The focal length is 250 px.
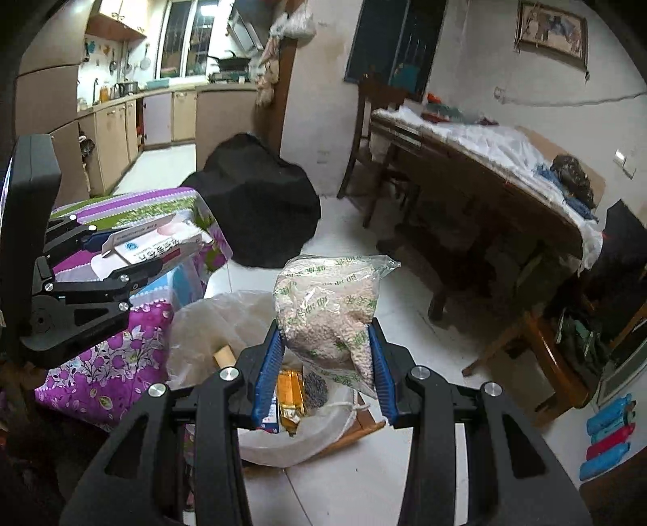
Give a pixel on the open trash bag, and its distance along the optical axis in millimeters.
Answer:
(210, 320), 325 millimeters

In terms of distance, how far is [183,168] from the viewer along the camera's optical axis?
1.921 metres

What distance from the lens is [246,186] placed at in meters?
1.112

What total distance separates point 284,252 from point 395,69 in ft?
5.284

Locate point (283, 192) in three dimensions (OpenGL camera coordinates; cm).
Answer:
(-22.4, 39.0, -124.8)

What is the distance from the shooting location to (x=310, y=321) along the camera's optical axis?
0.324 ft

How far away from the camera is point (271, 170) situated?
4.278 ft

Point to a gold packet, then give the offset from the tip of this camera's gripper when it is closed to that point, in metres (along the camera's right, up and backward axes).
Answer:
(290, 397), offset (-0.060, -0.182, -0.242)

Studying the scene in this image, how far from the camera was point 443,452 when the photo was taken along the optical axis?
1.65 inches

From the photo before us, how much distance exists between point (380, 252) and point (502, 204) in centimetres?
94.5

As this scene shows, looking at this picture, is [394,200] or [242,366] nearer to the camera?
[242,366]

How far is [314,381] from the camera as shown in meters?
0.384

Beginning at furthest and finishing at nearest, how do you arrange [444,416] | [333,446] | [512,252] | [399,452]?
1. [512,252]
2. [399,452]
3. [333,446]
4. [444,416]

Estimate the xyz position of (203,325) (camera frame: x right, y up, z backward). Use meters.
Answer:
(-0.175, -0.083, -0.316)

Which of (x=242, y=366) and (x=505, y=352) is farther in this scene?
(x=505, y=352)

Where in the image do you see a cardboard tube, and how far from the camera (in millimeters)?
(224, 356), 360 millimeters

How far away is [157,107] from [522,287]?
384.9 cm

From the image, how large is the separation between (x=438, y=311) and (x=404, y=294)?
0.188m

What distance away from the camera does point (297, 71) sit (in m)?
1.118

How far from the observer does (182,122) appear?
90.28 inches
